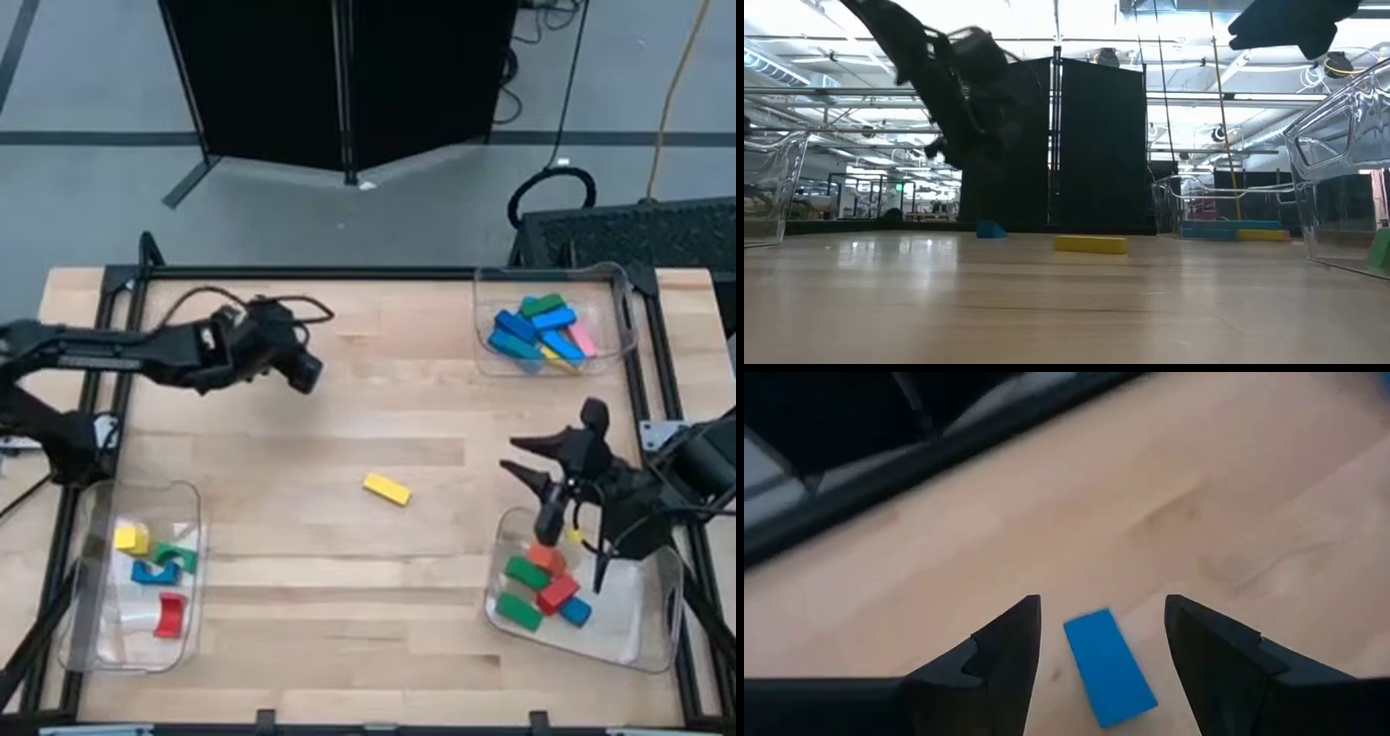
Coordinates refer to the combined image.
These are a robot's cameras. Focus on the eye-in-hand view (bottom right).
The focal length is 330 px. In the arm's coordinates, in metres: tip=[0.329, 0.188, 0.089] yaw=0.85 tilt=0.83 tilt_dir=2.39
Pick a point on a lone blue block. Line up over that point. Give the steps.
Lone blue block: pixel (1110, 667)
Where the gripper would land: (1085, 659)
Error right in the image ≈ 0.013 m
Error up in the image ≈ -0.004 m
Image right, in the arm's axes = (cos(yaw), sin(yaw)) = (cos(0.85), sin(0.85)) = (0.660, 0.751)
Image up, in the arm's axes = (-sin(yaw), cos(yaw)) = (-0.751, 0.660)
Move = error right × image right + error up × image up = 0.013 × (0.660, 0.751) + (-0.004) × (-0.751, 0.660) = (0.012, 0.007) m
Goal = tip + move = (0.329, 0.188) + (0.012, 0.007) = (0.341, 0.195) m
Length of the move = √(0.012² + 0.007²) = 0.014 m
Lined up before the move (within 0.02 m)? 0.014 < 0.02, so yes
